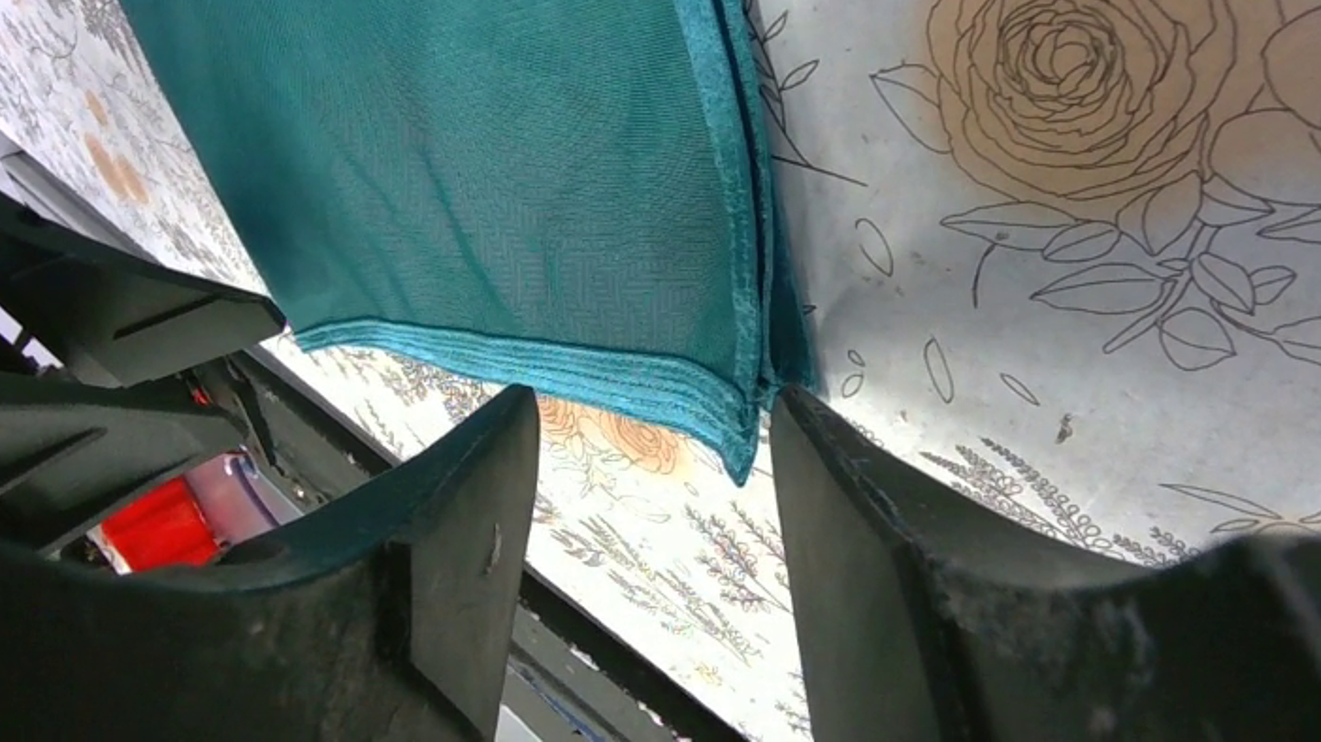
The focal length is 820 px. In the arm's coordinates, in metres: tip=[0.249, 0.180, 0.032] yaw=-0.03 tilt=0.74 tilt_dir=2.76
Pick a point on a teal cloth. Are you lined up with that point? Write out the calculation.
Teal cloth: pixel (436, 17)
Going straight down, the gripper lands at: (728, 338)
Offset right in the picture ≈ -0.082 m
Offset up in the picture ≈ 0.048 m
Picture right, in the arm's axes = (cos(yaw), sin(yaw)) = (cos(-0.03), sin(-0.03)) = (1.000, -0.030)
Picture up, in the arm's axes = (-sin(yaw), cos(yaw)) = (0.030, 1.000)
Move = offset right × picture right + offset up × picture up = -0.082 × (1.000, -0.030) + 0.048 × (0.030, 1.000) = (-0.081, 0.050) m
New position = tip + move = (0.249, 0.180) + (-0.081, 0.050) = (0.168, 0.230) m
Length of the move = √((-0.081)² + 0.050²) = 0.095 m
Lined up (within 0.02 m)? 0.095 ≥ 0.02, so no
